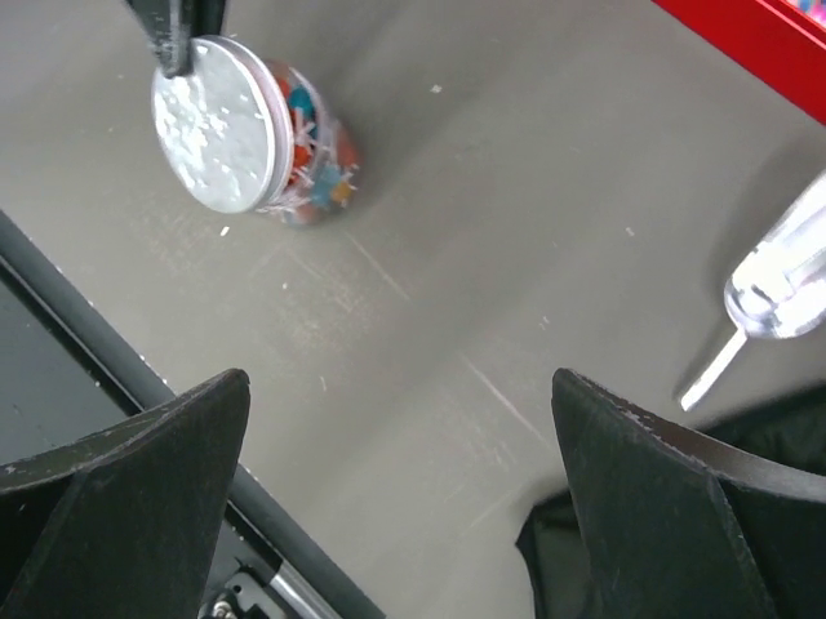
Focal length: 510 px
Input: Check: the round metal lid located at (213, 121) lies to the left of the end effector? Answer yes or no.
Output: Yes.
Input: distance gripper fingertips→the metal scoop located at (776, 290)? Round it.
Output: 28 cm.
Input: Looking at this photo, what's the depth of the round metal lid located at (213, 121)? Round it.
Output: 26 cm.
